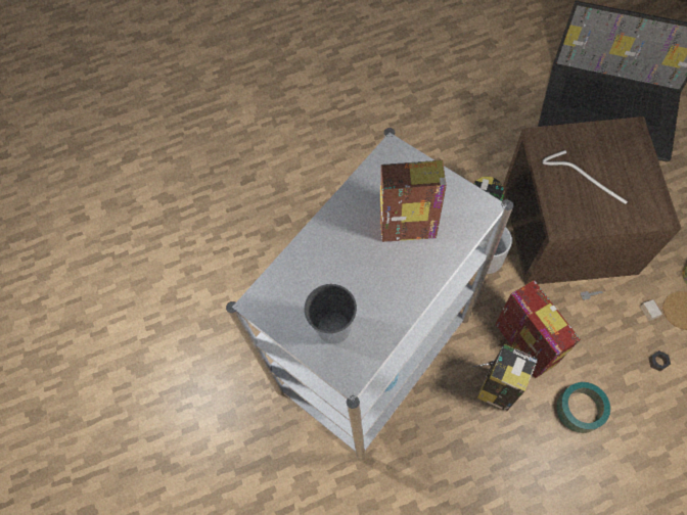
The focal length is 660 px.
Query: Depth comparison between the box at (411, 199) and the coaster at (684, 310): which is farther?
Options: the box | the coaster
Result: the coaster
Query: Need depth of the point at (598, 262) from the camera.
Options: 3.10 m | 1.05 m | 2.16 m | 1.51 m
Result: 1.51 m
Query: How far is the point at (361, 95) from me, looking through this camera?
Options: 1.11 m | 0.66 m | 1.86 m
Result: 1.86 m
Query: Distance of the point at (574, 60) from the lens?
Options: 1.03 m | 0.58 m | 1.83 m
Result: 1.83 m
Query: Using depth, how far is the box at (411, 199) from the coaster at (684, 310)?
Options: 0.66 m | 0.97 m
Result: 0.97 m
